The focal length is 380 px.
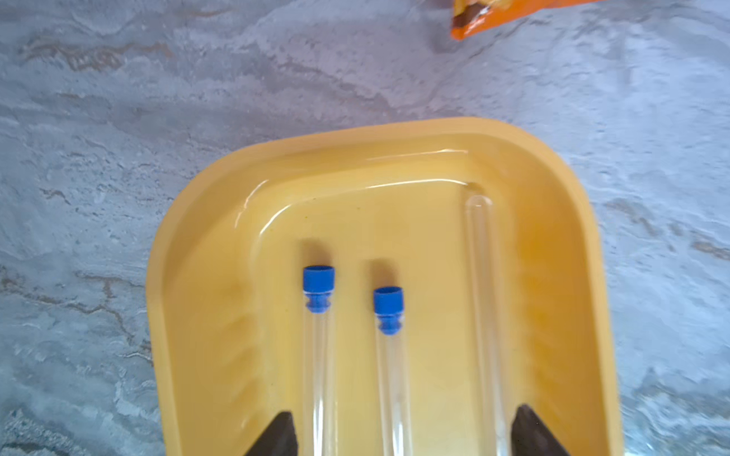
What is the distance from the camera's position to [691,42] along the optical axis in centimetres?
18.4

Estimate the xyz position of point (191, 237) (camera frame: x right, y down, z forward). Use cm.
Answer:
(-6.4, 0.3, 14.8)

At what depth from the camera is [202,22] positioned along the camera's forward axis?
0.202m

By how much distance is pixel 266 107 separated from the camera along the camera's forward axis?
0.663 ft

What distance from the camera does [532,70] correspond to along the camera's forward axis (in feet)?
0.627

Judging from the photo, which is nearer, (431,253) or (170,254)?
(170,254)

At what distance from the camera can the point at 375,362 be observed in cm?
20.2

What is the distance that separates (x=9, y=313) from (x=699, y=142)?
0.377m

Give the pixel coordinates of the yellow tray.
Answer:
(366, 140)

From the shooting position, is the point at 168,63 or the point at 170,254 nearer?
the point at 170,254

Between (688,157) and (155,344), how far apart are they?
265mm

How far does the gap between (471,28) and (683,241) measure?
0.160 meters

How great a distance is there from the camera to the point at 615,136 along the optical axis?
19.0 centimetres

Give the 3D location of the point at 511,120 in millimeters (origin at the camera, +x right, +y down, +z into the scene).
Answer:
(79, -55, 193)

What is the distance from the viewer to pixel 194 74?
0.669 feet

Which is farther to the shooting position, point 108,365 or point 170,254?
point 108,365

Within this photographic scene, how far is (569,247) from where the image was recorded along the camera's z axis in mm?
142

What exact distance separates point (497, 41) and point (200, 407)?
210mm
